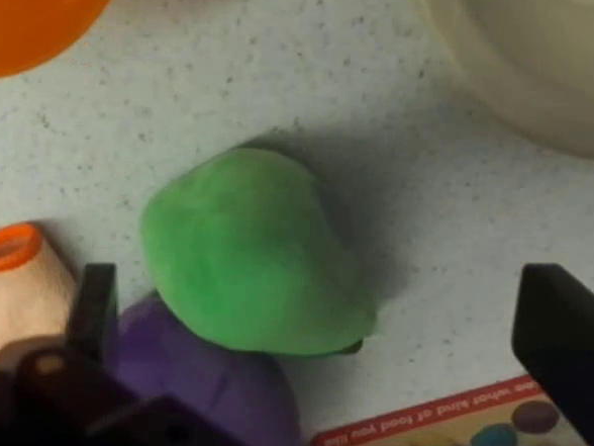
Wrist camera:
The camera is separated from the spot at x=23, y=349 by 115 mm.
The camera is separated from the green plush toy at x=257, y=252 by 215 mm.
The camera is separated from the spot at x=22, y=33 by 158 mm.
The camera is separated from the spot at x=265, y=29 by 232 mm.
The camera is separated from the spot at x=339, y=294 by 230 mm.
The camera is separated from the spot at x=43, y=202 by 256 mm.
